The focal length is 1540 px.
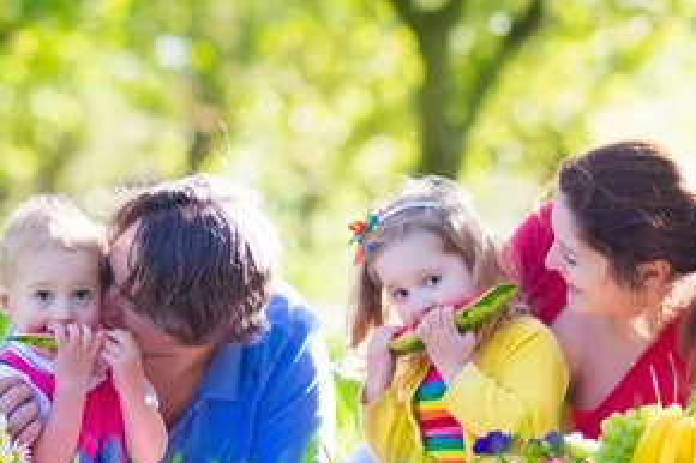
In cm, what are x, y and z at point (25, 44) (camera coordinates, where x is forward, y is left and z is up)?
(2134, 441, 256)

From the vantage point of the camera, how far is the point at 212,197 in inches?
172

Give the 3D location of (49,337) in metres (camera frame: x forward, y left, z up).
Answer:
(3.98, 0.76, -0.27)

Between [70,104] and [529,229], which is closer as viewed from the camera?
[529,229]

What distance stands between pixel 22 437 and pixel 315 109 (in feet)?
76.9

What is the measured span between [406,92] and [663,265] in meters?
18.3

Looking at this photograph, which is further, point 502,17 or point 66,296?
point 502,17

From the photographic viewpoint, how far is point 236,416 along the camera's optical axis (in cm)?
442

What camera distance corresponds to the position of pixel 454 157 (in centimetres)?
1345

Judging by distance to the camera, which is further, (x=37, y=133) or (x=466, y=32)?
(x=37, y=133)

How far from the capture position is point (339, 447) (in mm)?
5206

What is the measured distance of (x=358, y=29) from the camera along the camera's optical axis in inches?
782

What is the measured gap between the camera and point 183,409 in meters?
4.48

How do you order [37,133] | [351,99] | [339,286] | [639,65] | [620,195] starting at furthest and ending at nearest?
[37,133]
[351,99]
[639,65]
[339,286]
[620,195]

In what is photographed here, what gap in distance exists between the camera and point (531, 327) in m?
4.11

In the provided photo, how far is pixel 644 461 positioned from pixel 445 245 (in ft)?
3.71

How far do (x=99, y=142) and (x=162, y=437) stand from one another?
1359 inches

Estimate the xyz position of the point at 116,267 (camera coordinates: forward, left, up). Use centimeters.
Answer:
(428, 64, -10)

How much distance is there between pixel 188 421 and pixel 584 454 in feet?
4.67

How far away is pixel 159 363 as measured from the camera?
4.43m

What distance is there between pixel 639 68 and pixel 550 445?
1453 centimetres

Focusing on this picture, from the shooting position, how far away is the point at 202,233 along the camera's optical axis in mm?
4188

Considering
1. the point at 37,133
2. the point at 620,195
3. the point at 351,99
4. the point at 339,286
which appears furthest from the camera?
the point at 37,133
